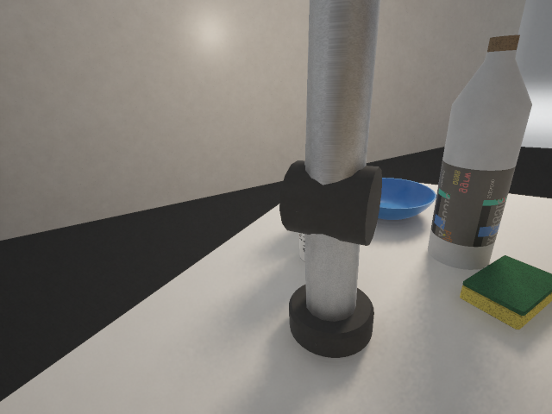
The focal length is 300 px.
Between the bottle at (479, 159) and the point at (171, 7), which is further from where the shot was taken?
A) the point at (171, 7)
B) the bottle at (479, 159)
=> A)
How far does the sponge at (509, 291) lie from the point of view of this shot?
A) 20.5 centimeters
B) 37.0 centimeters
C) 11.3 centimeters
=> B)
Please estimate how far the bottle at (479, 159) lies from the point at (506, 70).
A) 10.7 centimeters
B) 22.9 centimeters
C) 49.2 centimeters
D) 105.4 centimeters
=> A)
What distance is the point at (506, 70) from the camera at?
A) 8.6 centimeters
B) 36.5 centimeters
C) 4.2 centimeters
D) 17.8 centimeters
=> B)
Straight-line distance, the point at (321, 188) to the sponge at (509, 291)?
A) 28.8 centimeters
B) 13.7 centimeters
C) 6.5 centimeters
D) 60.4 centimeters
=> A)
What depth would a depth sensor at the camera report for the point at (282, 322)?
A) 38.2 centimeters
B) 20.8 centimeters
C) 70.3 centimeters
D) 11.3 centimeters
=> A)
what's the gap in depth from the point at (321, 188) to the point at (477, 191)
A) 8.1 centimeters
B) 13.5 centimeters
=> B)
